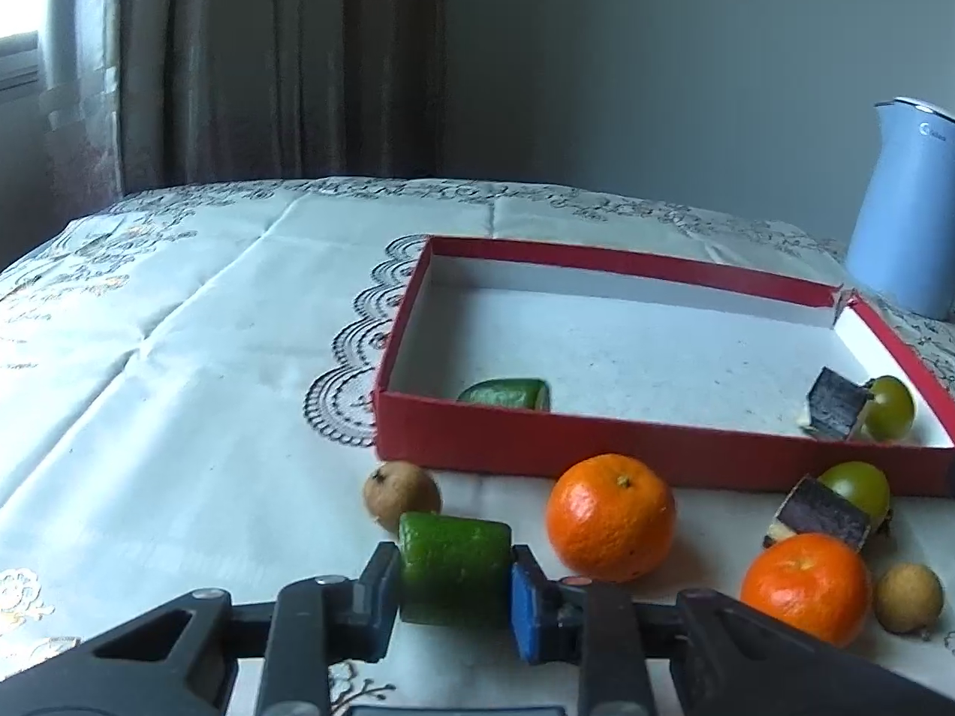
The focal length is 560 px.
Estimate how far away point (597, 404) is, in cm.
26.3
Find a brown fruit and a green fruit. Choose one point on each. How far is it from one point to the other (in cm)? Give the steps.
Brown fruit: at (399, 487), depth: about 18.4 cm
Green fruit: at (862, 483), depth: about 18.1 cm
Difference across the image: about 18.3 cm
Depth difference = 18.4 - 18.1 = 0.3 cm
Straight-line distance = sqrt(difference across the image^2 + depth difference^2) = sqrt(18.3^2 + 0.3^2) = 18.3 cm
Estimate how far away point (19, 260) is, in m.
0.439
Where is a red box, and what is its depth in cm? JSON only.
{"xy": [682, 365], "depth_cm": 29.9}
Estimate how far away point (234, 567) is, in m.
0.177
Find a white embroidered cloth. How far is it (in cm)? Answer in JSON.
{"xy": [140, 416], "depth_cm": 24.0}
